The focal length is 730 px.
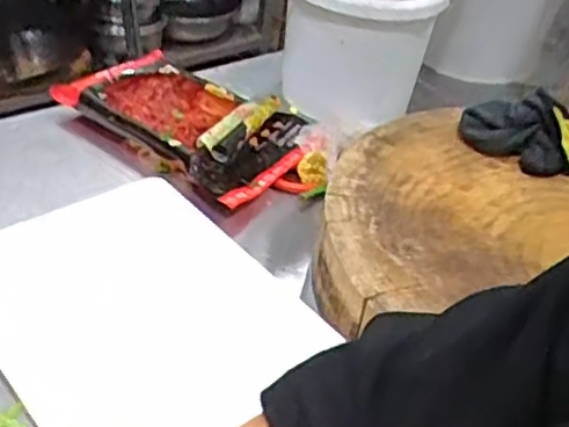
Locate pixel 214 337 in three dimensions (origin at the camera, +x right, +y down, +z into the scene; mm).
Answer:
(-61, 108, 636)

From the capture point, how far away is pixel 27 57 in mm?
1935

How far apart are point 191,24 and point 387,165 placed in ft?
5.05

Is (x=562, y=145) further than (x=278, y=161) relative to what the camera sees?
No

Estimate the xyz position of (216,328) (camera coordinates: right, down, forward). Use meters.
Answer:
(-0.060, 0.101, 0.637)

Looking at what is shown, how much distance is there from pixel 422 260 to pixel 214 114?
41.9 centimetres

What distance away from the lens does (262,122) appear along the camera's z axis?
0.87 metres

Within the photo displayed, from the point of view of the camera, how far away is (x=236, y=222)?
81.2 centimetres

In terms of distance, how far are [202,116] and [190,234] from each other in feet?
1.05

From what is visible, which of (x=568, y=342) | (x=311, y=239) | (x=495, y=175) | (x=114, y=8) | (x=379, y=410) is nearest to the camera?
(x=568, y=342)

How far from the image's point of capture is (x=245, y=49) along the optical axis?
7.716 ft

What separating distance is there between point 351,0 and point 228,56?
1517 millimetres

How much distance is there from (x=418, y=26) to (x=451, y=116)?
15.9cm

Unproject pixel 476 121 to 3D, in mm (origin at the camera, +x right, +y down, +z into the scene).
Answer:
(194, -93, 744)

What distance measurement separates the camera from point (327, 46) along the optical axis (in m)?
0.95

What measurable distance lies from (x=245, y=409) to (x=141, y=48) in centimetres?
171.6

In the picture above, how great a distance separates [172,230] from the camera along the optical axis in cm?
67.1

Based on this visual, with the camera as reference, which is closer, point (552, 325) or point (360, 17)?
point (552, 325)

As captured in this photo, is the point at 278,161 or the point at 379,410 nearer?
the point at 379,410

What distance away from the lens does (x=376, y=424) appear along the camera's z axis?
0.31 m

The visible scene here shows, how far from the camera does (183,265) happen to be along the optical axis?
0.66 meters

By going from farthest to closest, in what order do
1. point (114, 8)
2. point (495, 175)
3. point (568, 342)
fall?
point (114, 8) > point (495, 175) > point (568, 342)

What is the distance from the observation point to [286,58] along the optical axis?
3.432 ft
